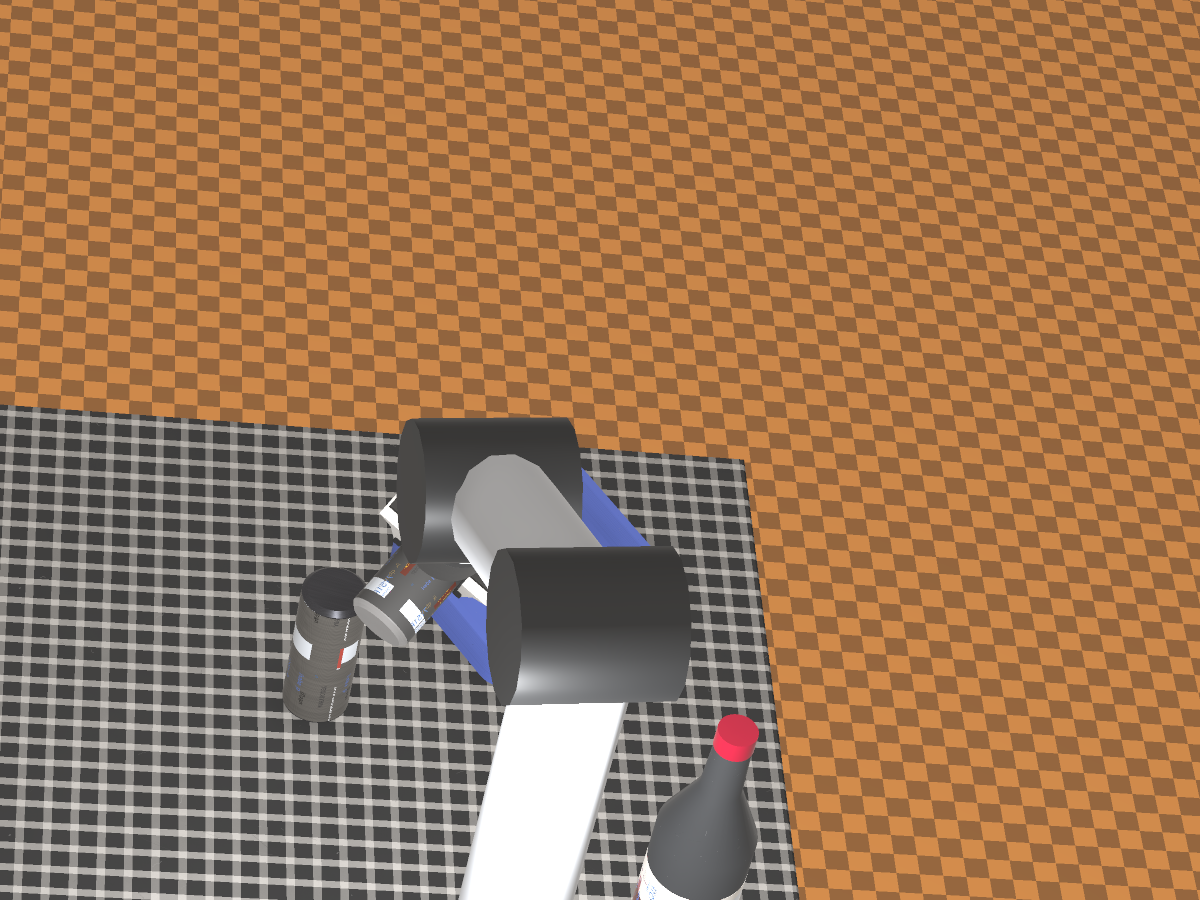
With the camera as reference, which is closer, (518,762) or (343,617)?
(518,762)

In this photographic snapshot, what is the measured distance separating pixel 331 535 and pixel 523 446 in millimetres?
553

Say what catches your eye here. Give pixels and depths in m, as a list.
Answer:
- can (324,646): 3.140 m

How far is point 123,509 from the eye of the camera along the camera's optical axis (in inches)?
131.18

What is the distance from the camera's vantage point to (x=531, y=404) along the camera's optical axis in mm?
4814

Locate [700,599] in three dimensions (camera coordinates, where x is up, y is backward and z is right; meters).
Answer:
(-0.125, -3.376, 0.084)

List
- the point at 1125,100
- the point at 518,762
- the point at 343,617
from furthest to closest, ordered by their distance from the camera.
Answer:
the point at 1125,100, the point at 343,617, the point at 518,762

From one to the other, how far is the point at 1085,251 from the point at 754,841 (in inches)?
92.42

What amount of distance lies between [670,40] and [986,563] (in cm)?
95.0

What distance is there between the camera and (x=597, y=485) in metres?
3.394

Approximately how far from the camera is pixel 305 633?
314.1 cm

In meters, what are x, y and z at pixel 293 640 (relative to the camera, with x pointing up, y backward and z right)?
(-0.149, -3.166, -0.240)

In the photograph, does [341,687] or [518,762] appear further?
[341,687]

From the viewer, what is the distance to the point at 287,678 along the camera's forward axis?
10.481 ft

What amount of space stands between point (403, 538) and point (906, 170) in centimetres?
244.9

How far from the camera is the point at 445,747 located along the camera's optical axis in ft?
10.554

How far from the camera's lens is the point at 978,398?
16.266 feet

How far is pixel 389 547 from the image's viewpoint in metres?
3.355
